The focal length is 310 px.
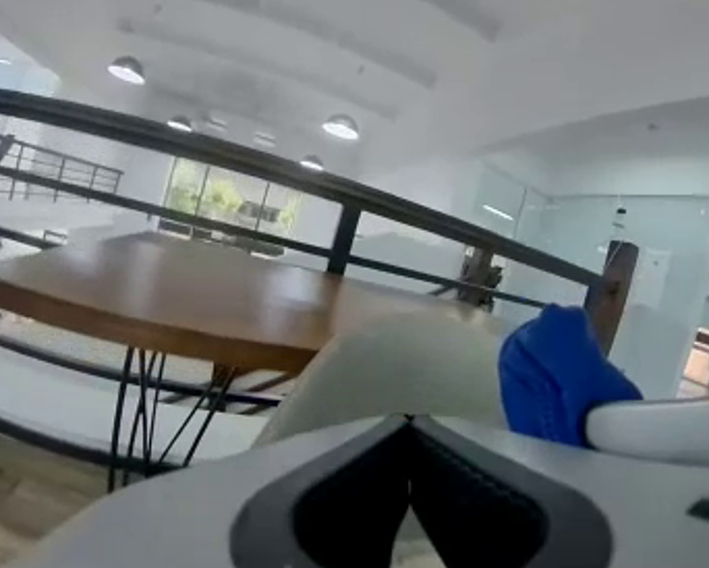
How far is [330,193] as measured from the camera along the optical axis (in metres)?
0.918

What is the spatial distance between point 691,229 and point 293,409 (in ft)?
13.743

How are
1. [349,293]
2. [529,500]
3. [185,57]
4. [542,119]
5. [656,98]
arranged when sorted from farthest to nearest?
[185,57] → [542,119] → [656,98] → [349,293] → [529,500]

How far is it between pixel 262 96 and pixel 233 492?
19.427ft

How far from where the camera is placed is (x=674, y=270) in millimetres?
2357

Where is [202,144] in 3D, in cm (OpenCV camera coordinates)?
(-42.2, -37.2, 78.1)

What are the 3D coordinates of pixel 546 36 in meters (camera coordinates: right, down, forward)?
(1.718, -2.329, 2.087)

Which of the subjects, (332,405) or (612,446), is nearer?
(612,446)

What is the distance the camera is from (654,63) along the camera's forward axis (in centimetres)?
116.6

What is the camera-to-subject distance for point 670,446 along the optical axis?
0.080 meters

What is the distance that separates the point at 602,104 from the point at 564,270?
144.9cm

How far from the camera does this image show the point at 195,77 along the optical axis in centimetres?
442.5

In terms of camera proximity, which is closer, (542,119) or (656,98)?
(656,98)

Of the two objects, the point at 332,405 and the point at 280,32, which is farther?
the point at 280,32

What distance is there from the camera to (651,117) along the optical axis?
1.321m

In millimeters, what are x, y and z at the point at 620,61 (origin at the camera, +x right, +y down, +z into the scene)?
(1799, -1560, 1398)

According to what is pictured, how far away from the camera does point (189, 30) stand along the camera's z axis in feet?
11.581

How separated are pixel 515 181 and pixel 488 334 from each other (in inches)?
176.35

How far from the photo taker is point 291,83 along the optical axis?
4.493 metres

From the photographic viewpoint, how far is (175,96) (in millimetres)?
4692

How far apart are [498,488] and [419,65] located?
15.393ft

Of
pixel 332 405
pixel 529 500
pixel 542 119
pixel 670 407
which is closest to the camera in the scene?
pixel 529 500

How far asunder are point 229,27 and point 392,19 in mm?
2275
